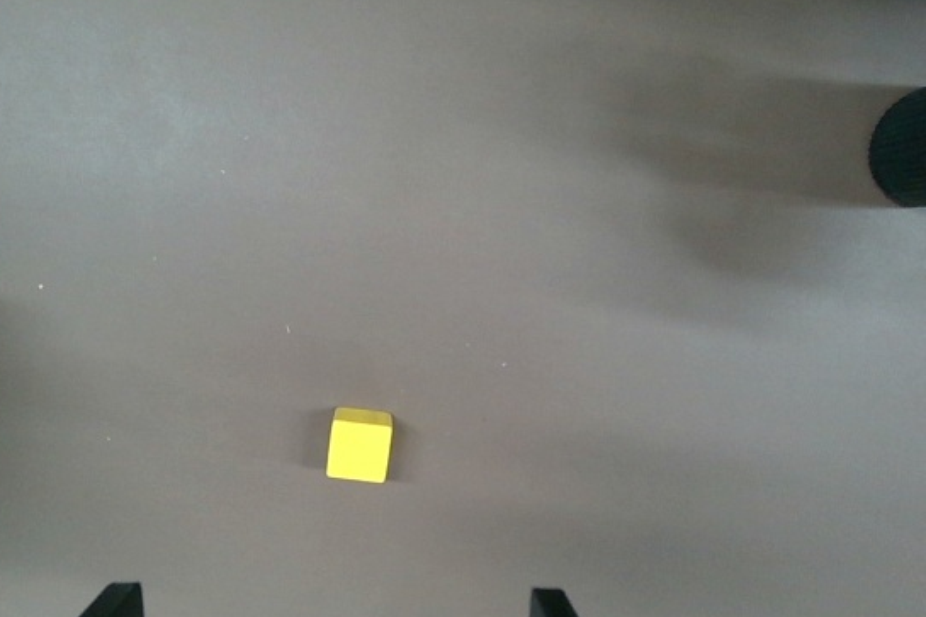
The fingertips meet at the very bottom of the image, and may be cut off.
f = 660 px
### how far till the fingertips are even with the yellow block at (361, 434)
Estimated 372 millimetres.

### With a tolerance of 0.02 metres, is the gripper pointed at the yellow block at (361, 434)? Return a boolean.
False

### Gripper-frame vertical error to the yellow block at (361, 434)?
Shift 40 millimetres down.

